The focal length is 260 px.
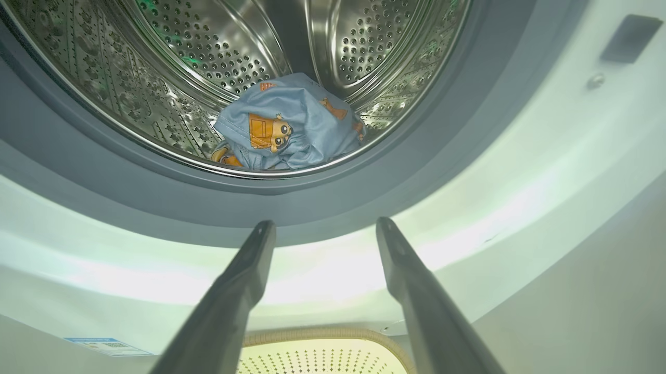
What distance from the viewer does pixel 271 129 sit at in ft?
0.873

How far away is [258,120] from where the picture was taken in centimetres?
26.3

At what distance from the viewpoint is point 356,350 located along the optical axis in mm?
291

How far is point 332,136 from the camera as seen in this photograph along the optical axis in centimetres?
24.7

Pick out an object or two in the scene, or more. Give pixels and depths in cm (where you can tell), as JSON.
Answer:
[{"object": "clothes", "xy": [292, 130], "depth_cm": 26.6}, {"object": "perforated steel drum", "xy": [208, 46]}]

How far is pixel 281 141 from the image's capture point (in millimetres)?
271

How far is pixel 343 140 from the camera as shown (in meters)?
0.253

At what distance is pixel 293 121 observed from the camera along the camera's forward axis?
0.261 metres
